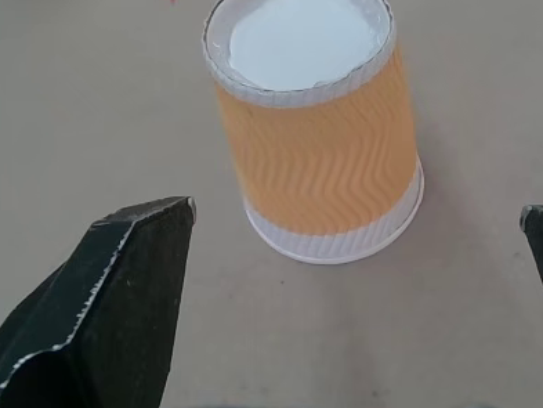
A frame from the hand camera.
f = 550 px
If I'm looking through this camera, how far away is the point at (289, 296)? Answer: 0.203 meters.
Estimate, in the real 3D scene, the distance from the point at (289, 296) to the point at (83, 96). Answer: 0.151 meters.
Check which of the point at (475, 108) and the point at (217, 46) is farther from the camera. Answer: The point at (475, 108).
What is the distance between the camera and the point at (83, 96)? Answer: 0.277 meters.
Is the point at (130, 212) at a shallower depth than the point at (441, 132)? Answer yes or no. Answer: Yes.
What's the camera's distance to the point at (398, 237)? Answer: 0.206 meters.
